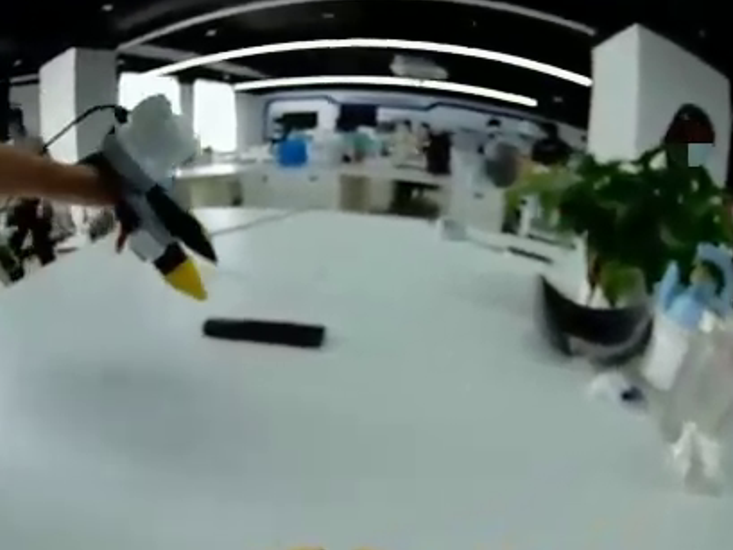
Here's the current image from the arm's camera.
The spot at pixel column 585, row 509 appears at a camera distance of 22 centimetres.
Taking depth into account, the spot at pixel column 33, row 355 and the spot at pixel column 233, row 210 are 89 centimetres apart.
Seen from the camera, the spot at pixel column 341, row 481 lies at a depth of 24 centimetres.
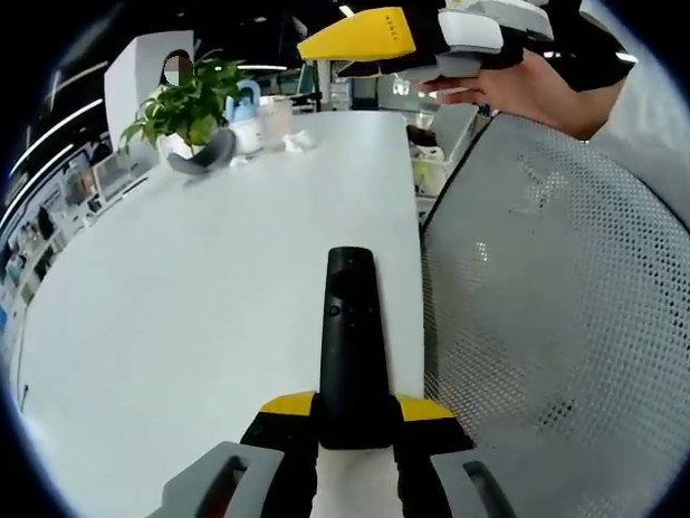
The spot at pixel column 295, row 190 appears at a camera distance of 32 centimetres.
Taking depth into account, the spot at pixel column 449, row 200 and the spot at pixel column 197, row 281 are 26 centimetres apart.
Seen from the camera, the spot at pixel column 197, row 281 lies at a depth of 20 centimetres.
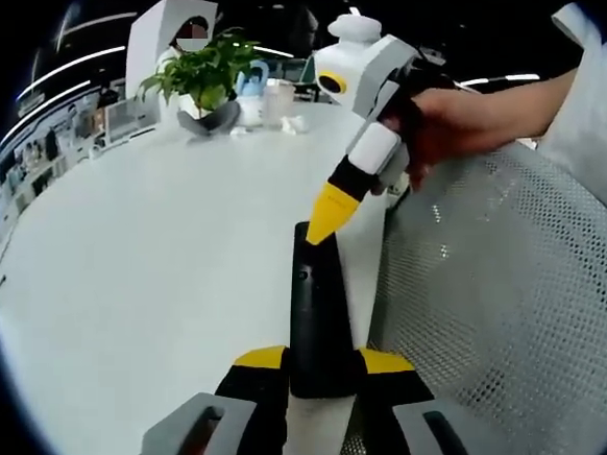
The spot at pixel column 250, row 353 appears at a camera distance of 9 centimetres.
Taking depth into account, the spot at pixel column 418, row 90 and the spot at pixel column 250, row 353 are 20 centimetres apart.
Seen from the camera, the spot at pixel column 371, row 301 lies at a depth of 15 centimetres.
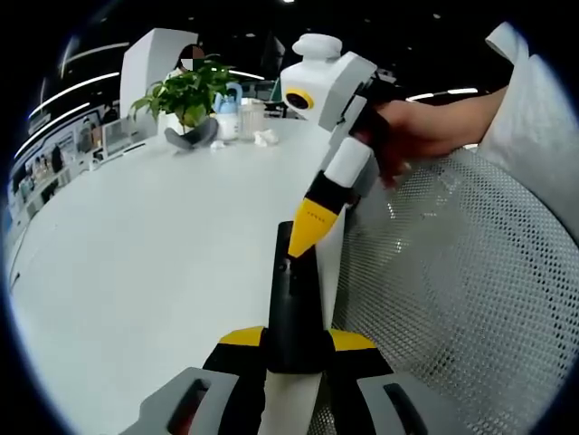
The spot at pixel column 232, row 133 appears at a camera distance of 53 centimetres.
Taking depth into account, the spot at pixel column 267, row 396 and the spot at pixel column 175, row 358 are 7 centimetres apart.
Seen from the camera, the spot at pixel column 249, row 296 lies at a depth of 15 centimetres.
